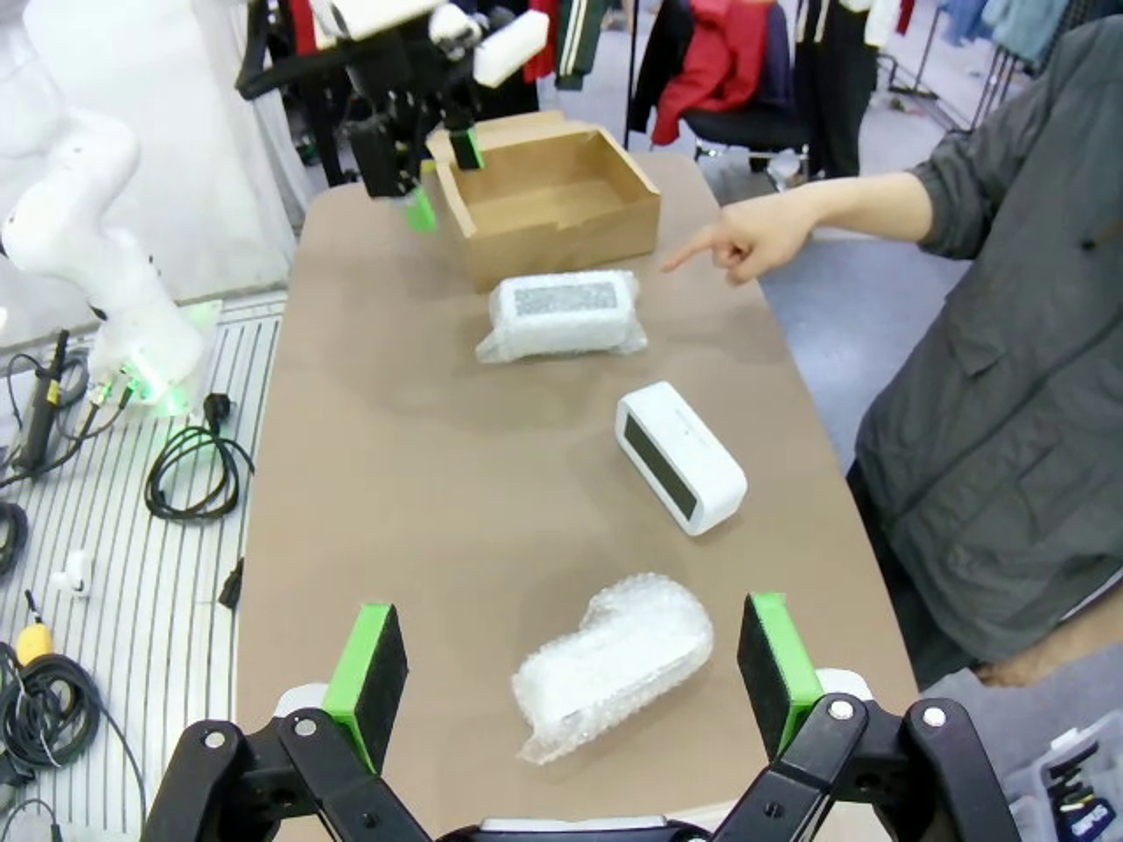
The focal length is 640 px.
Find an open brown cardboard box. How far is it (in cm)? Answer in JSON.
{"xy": [544, 195], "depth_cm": 87.3}
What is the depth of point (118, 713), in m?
0.582
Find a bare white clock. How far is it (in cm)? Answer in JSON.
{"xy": [681, 455], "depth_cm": 53.8}
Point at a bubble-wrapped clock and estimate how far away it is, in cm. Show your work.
Location: (564, 314)
Edges: (493, 320), (636, 310)
Size in the image = √((636 − 493)² + (320 − 310)²) = 143 px
Physical size ≈ 15.2 cm
Distance from the camera = focal length × physical size / size in the image = 640 × 15.2 / 143 = 68.0 cm
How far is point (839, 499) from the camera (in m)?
0.586
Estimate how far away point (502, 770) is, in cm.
45.4
